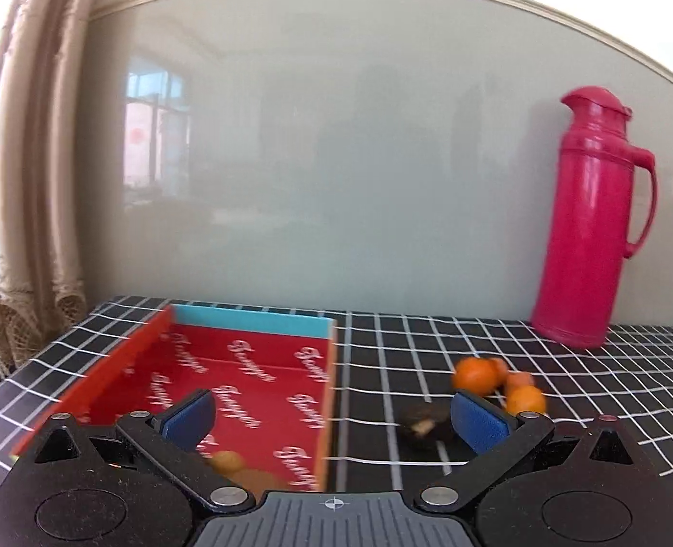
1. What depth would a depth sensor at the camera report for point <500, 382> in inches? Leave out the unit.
12.6
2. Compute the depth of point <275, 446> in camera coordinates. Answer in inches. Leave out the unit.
9.5
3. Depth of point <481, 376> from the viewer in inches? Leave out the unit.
12.0
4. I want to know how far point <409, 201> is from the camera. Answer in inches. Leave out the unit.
20.6
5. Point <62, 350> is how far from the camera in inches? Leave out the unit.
12.8
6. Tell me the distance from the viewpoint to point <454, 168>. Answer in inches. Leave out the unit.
20.0
